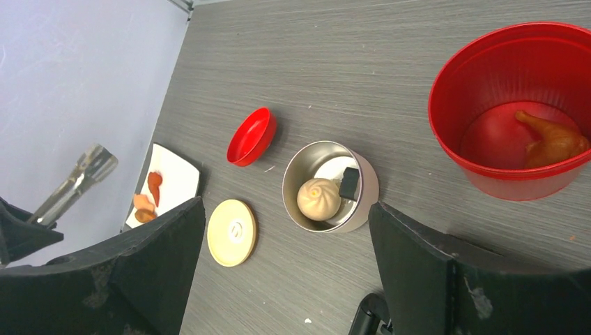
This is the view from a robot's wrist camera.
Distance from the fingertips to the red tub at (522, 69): twenty-four centimetres.
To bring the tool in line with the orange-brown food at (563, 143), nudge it right.
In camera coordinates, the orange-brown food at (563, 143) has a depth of twenty-six centimetres.
